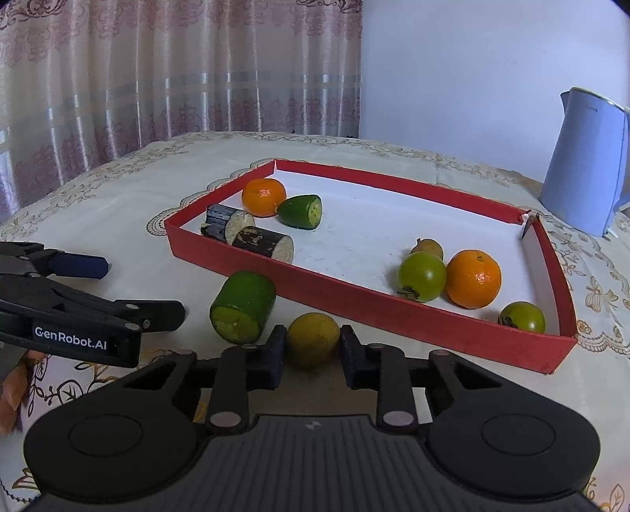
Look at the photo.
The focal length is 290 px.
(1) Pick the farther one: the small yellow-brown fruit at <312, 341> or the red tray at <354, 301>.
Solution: The red tray, it's more distant.
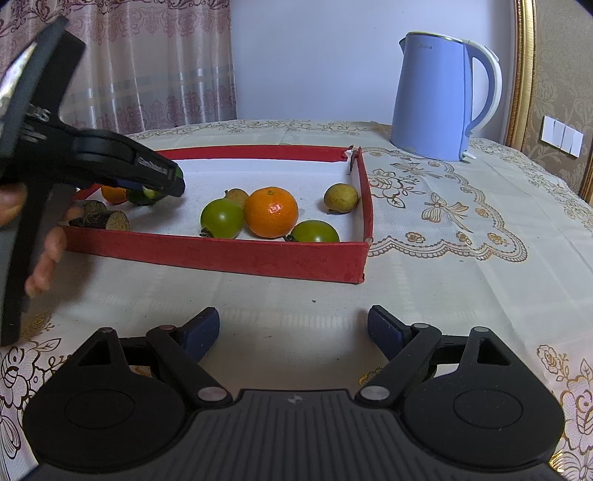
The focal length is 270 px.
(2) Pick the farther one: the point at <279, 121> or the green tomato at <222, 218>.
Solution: The point at <279, 121>, it's more distant.
